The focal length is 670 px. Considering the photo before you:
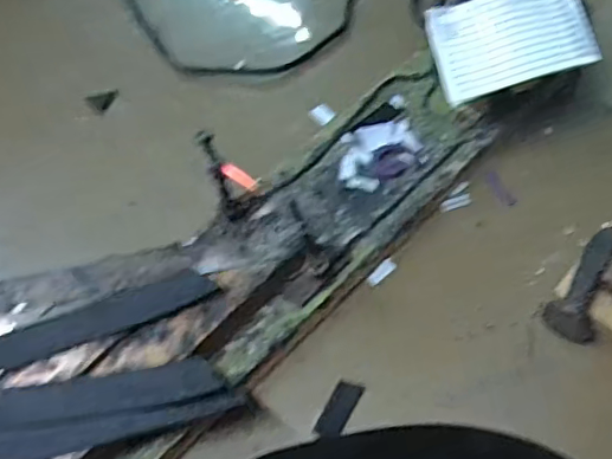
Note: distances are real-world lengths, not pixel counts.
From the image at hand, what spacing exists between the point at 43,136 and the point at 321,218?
0.267 metres

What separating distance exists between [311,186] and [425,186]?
3.16 inches

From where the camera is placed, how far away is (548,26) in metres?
0.425

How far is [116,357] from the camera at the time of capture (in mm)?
408

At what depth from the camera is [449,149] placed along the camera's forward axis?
0.483 meters

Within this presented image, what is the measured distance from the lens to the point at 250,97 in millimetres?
580

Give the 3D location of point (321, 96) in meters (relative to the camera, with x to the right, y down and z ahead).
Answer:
(0.014, -0.111, 0.564)

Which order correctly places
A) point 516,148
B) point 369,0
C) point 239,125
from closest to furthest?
point 516,148 → point 239,125 → point 369,0

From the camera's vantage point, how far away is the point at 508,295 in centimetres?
42.5

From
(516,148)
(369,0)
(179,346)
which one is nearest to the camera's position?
(179,346)

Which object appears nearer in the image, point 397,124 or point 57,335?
point 57,335

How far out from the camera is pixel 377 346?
420 millimetres

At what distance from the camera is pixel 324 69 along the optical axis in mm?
585

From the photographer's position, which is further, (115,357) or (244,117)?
(244,117)

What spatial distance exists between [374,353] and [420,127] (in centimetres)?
18.1

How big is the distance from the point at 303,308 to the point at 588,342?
0.182 m

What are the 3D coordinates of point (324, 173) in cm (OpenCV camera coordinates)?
(1.5, -4.0, 48.6)

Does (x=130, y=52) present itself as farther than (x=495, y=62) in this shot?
Yes

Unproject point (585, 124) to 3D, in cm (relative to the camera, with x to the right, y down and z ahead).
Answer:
(21.8, -8.3, 49.7)

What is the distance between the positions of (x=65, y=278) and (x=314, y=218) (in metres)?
0.158

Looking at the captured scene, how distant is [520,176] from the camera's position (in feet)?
1.579

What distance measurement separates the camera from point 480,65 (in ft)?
1.388

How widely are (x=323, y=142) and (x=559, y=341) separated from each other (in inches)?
8.91
